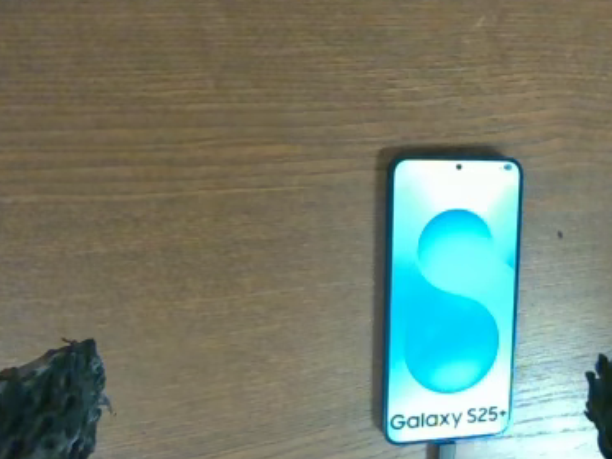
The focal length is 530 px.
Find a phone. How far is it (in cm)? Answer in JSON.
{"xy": [456, 194], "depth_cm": 28.8}
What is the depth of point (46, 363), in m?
0.082
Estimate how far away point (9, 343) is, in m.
0.254
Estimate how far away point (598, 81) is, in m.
0.314
